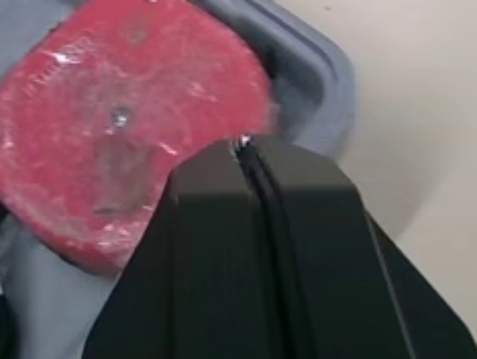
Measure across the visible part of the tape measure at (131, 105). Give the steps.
Real size ≈ 5.6 cm
Edges: (15, 216), (221, 21)
Size in the image = sqrt((221 - 15)^2 + (216 - 21)^2) = 284 px
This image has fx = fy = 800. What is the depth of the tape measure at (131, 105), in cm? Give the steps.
Depth = focal length * real size / size in the image = 800 * 5.6 / 284 = 15.8 cm
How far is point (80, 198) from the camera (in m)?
0.154
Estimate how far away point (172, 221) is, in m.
0.073
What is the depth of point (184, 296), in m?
0.064
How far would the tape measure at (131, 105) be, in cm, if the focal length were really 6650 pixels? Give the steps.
Depth = focal length * real size / size in the image = 6650 * 5.6 / 284 = 131.1 cm
